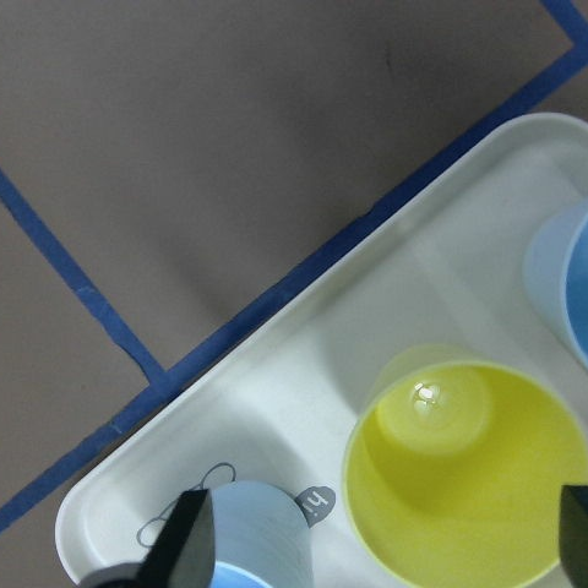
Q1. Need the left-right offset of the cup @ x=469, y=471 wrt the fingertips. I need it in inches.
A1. 1.6 inches to the right

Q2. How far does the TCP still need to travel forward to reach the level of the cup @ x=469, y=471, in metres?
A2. 0.063 metres

